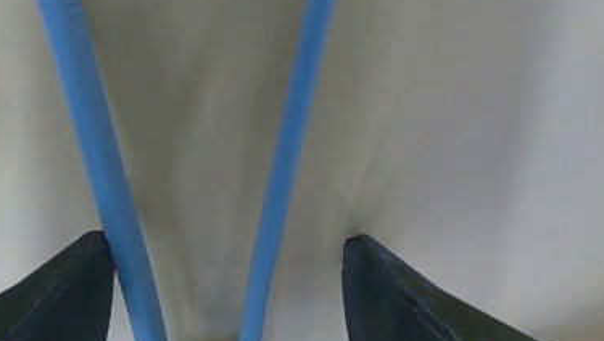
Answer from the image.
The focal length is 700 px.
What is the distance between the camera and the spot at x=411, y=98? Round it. about 14 cm
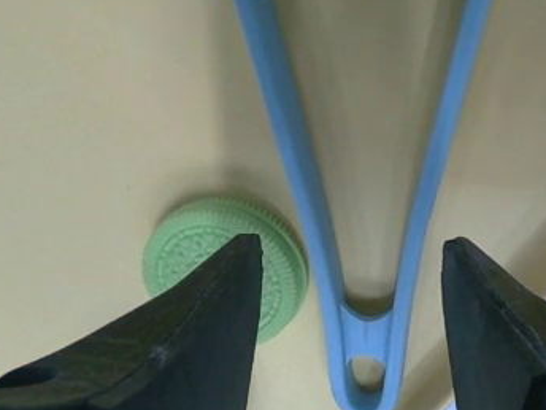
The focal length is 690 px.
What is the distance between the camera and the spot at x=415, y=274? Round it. about 18 cm
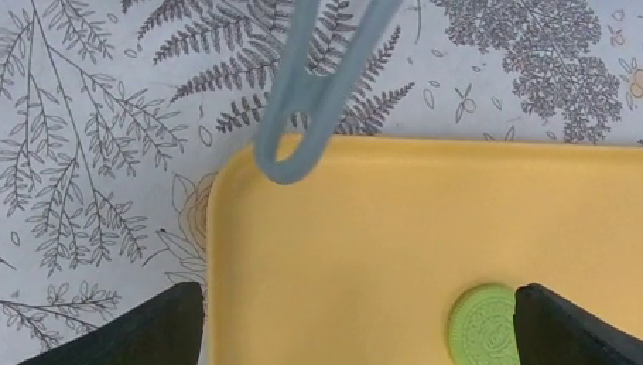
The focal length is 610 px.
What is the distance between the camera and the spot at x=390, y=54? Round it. about 29 cm
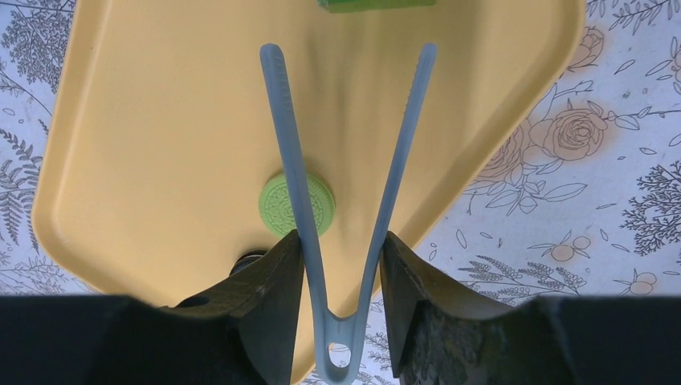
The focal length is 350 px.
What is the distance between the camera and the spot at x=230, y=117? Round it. about 20 cm
